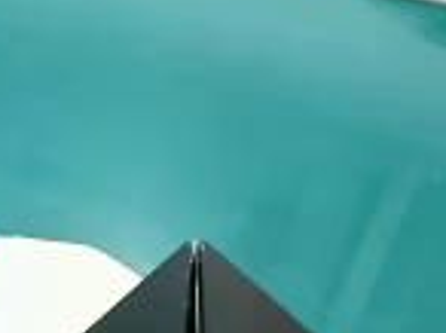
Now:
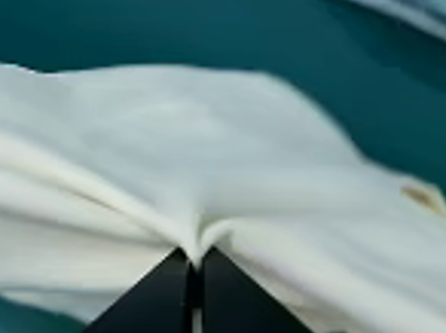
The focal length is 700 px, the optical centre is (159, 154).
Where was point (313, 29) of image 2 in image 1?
[353, 25]
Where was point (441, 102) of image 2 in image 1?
out of view
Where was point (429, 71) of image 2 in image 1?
out of view
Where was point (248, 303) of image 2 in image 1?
on the gripper
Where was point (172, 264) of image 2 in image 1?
on the gripper
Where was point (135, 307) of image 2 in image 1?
on the gripper
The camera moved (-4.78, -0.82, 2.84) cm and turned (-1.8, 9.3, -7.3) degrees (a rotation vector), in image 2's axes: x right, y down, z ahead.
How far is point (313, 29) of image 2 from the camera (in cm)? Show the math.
Match in image 1: (353, 25)
Lens distortion: small
With the camera's turn undone = (353, 25) rotated by (1.8, -9.3, 7.3) degrees = (252, 25)
Shift in x = 252 - 313 = -61 px
Pixels from centre = 252 - 159 = 93 px
Depth = (focal length · move right - pixels from centre · move ahead) / shift = (700 · (-4.78) - 93 · 2.84) / (-61) = (-3346 - 264.12) / (-61) = -3610.12 / (-61) = 59.2 cm
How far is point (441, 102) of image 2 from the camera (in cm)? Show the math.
Match in image 1: out of view, so can't triangulate
Depth ≈ 57.4 cm
